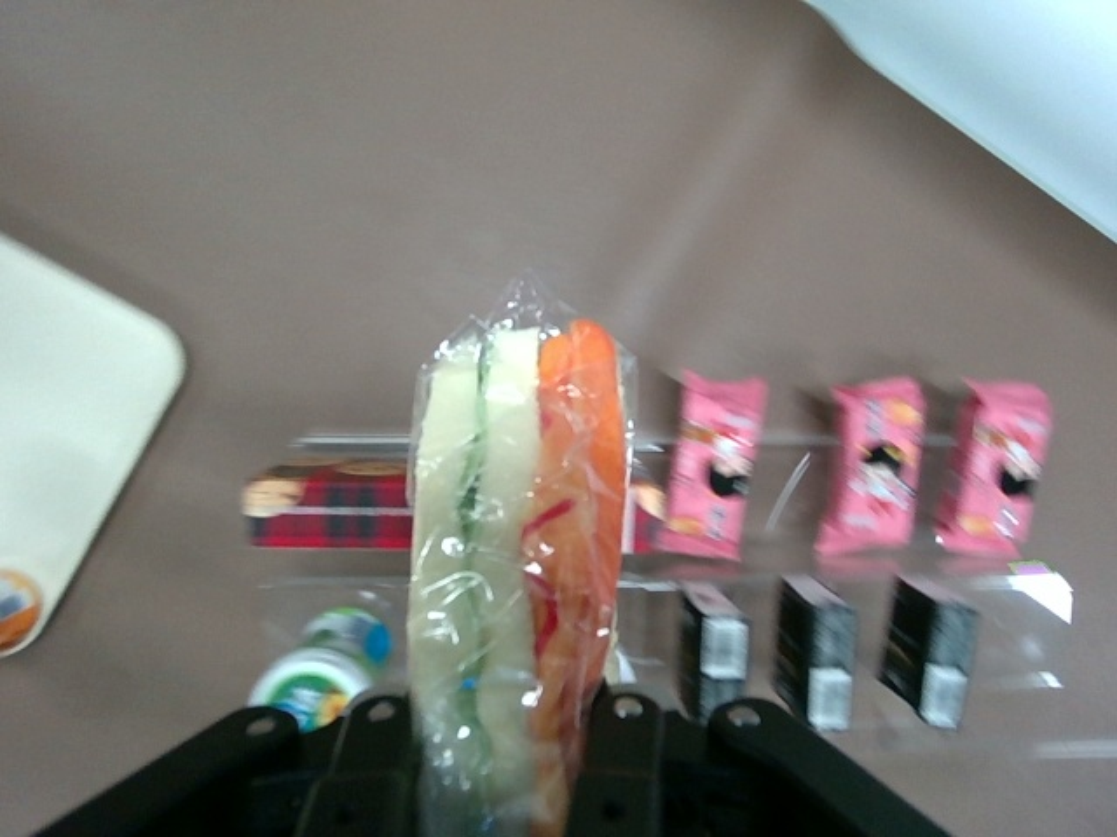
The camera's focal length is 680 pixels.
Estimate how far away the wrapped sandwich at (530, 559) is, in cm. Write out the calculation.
Actual span ≈ 4.2 cm
Edges: (410, 557), (620, 561)
Apparent span = √((620 - 410)² + (561 - 557)²) = 210 px
Distance from the camera = focal length · actual span / apparent span = 680 · 4.2 / 210 = 13.6 cm
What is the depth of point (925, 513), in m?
0.517
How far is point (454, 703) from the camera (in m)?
0.117
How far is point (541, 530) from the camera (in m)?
0.133
